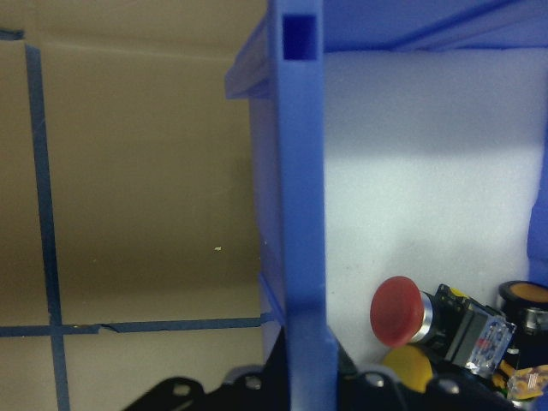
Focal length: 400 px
depth diff the spot at pixel [119, 189] - the spot at pixel [468, 139]: 8.5 centimetres.
measured depth of the spot at pixel [350, 209]: 23.3 centimetres.
the spot at pixel [392, 175] distance from viewpoint: 23.3 centimetres.
greater camera distance (the spot at pixel [49, 292], the spot at pixel [484, 223]): The spot at pixel [49, 292].
depth reading for the spot at pixel [357, 207]: 23.3 centimetres.
true distance the spot at pixel [468, 139] to the spot at pixel [119, 189]: 26.0 centimetres.
dist the spot at pixel [484, 223] to the spot at pixel [392, 175]: 7.4 centimetres.
